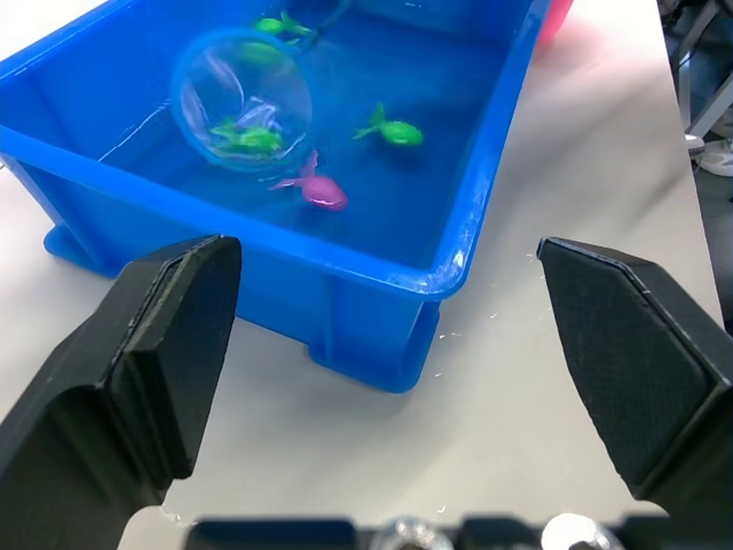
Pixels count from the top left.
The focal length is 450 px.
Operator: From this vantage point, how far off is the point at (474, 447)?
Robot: ~178 mm
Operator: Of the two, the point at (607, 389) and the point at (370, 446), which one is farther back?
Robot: The point at (370, 446)
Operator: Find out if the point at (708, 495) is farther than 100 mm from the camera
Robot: No
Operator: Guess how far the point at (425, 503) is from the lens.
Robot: ~166 mm
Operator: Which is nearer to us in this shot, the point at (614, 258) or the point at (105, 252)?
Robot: The point at (614, 258)
